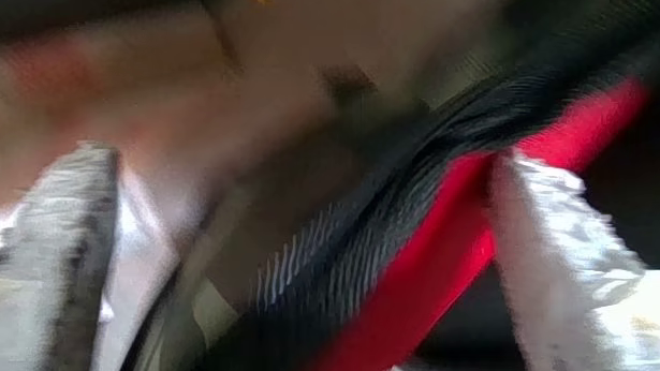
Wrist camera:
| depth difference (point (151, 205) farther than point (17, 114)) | 328 mm |
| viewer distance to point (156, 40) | 580 mm |
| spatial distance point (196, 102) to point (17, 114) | 160 mm |
